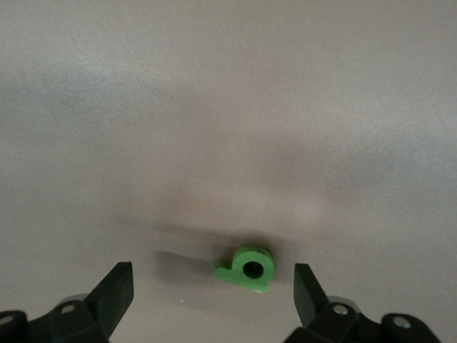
Q: lateral offset of the green letter seen at (247, 270) from the end effector's fingertips. (in cm)
2.0 centimetres right.
As viewed from the wrist camera, by how much is the green letter seen at (247, 270) above or below the gripper's line? (in cm)
0.7 centimetres up.
